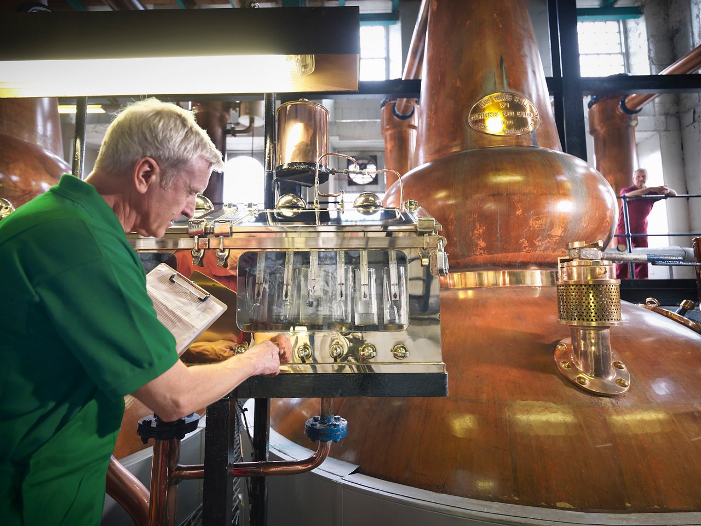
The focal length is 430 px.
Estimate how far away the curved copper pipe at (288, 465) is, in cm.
110.9
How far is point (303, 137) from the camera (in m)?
1.660
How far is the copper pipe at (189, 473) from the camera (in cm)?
107.1
